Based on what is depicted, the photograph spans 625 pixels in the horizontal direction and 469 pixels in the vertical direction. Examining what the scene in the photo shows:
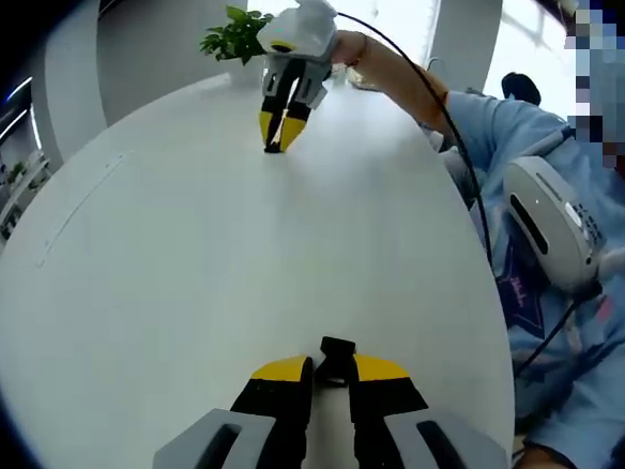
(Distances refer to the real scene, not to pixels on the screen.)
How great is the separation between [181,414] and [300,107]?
0.31 meters

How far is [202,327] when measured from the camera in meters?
0.12

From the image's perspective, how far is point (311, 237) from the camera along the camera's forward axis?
0.590 feet

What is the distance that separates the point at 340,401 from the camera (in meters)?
0.10

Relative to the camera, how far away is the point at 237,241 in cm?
17.4

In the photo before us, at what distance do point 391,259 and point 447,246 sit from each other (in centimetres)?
6.4

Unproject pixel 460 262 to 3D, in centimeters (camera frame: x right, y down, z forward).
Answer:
(13.0, 2.3, 16.7)

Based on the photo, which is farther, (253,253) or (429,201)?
(429,201)

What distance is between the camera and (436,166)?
29.1 centimetres

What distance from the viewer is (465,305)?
5.47 inches

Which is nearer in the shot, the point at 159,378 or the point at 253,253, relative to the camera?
the point at 159,378

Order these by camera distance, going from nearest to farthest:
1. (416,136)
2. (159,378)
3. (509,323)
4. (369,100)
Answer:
1. (159,378)
2. (509,323)
3. (416,136)
4. (369,100)

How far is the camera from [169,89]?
140.7 cm

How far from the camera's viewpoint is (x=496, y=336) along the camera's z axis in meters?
0.12

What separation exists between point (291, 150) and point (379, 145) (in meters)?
0.14

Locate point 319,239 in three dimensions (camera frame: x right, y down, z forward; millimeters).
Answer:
(5, 4, 179)

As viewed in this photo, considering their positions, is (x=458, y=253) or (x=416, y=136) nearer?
(x=458, y=253)

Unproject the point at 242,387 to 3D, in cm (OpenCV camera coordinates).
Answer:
(-4.1, 8.4, 10.1)

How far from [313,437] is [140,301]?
0.493 ft

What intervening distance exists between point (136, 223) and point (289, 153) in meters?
0.20

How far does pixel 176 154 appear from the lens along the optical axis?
28.7cm

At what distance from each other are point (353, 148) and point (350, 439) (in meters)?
0.32

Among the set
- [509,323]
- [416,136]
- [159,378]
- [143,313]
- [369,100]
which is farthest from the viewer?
[369,100]
